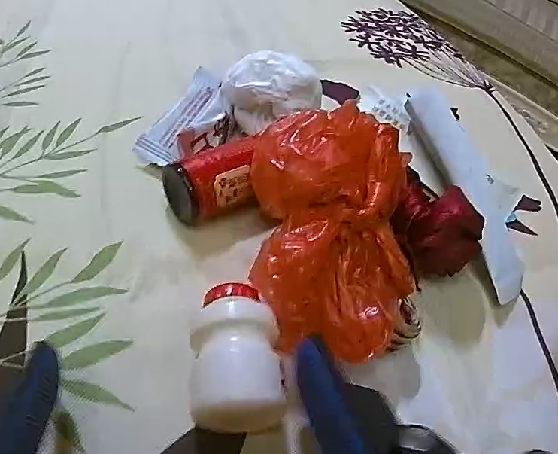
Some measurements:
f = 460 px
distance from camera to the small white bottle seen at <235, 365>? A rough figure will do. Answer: 115mm
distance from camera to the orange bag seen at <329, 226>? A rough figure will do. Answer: 135mm
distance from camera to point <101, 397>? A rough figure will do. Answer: 120mm
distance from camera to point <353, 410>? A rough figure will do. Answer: 90mm
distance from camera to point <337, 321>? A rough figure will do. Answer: 128mm
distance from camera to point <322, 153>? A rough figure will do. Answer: 138mm
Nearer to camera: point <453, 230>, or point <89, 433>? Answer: point <89, 433>
